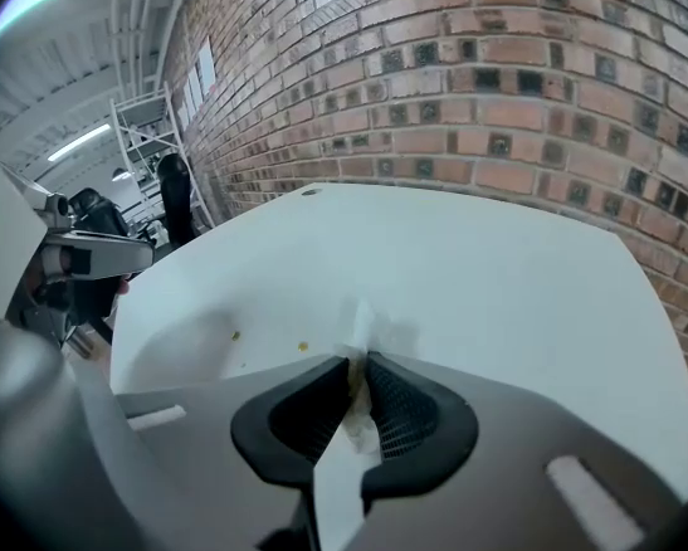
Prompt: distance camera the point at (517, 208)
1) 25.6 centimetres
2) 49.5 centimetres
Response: 1) 25.6 centimetres

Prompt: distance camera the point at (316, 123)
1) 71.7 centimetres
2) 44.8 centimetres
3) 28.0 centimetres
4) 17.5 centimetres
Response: 2) 44.8 centimetres

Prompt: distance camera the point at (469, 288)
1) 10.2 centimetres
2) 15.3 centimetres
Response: 2) 15.3 centimetres

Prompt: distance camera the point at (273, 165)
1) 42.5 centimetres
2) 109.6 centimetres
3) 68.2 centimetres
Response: 3) 68.2 centimetres

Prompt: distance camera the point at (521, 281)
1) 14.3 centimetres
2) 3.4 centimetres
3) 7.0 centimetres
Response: 1) 14.3 centimetres

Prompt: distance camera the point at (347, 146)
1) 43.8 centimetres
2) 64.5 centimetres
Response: 1) 43.8 centimetres

